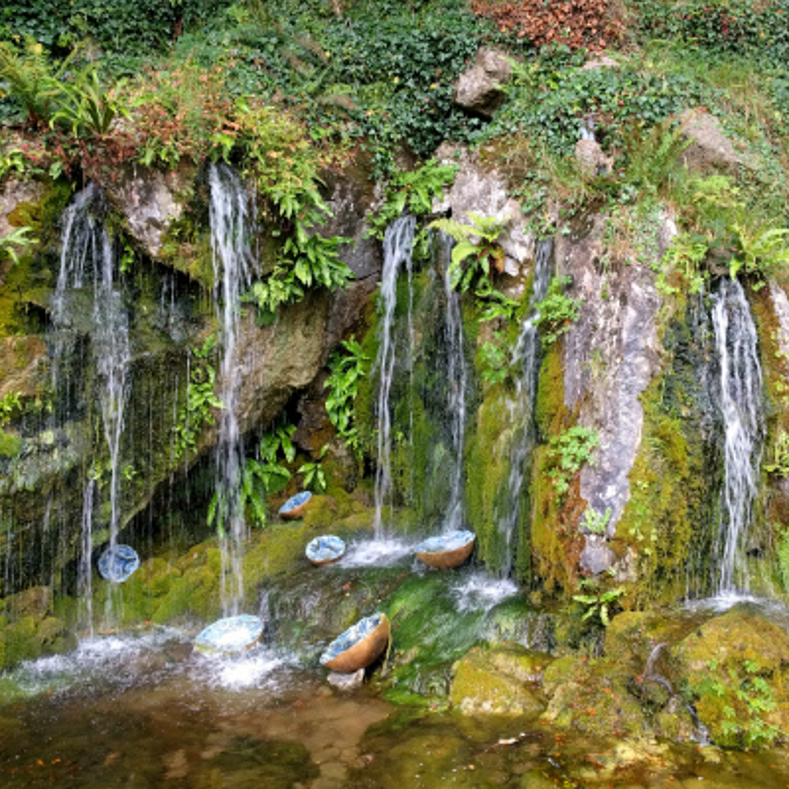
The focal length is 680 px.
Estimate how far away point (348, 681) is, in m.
5.71
